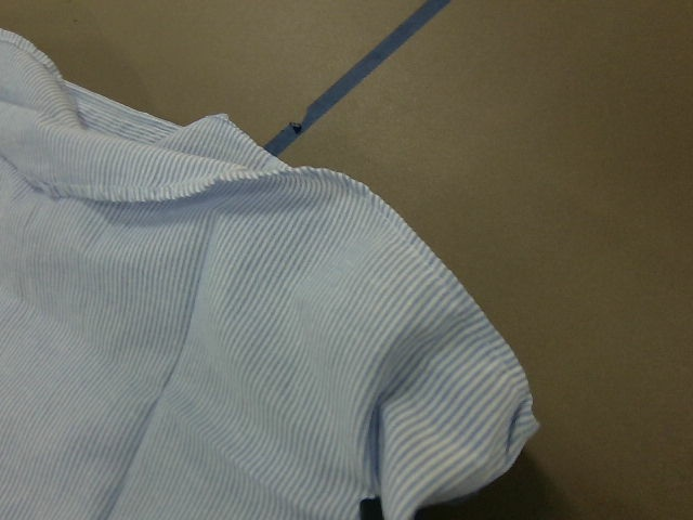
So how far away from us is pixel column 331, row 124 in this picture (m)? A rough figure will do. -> Along the camera's viewing axis, pixel column 331, row 124 is 0.26 m out.
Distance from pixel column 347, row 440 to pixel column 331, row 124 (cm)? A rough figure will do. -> Measured point to point, pixel column 331, row 124 and pixel column 347, row 440 are 16 cm apart.
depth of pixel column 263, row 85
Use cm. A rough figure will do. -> Relative to the camera, pixel column 263, row 85 sits at a depth of 28 cm.
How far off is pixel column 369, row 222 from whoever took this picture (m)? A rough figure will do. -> In camera coordinates, pixel column 369, row 222 has a depth of 0.18 m.
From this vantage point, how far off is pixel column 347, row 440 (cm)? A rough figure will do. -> The camera sees pixel column 347, row 440 at a depth of 17 cm.
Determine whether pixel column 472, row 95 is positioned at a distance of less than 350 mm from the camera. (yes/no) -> Yes.
